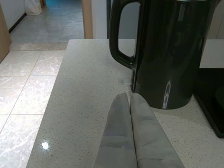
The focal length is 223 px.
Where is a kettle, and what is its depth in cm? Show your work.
Pixel: (169, 49)
Edges: (109, 22), (202, 53)
Span in the image = √((202 − 109)² + (53 − 22)²) = 98 px
Physical span ≈ 18.6 cm
Depth = focal length × physical span / span in the image = 223 × 18.6 / 98 = 42.3 cm
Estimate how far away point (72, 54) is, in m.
0.694
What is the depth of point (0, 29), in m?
2.637
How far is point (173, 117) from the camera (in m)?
0.461
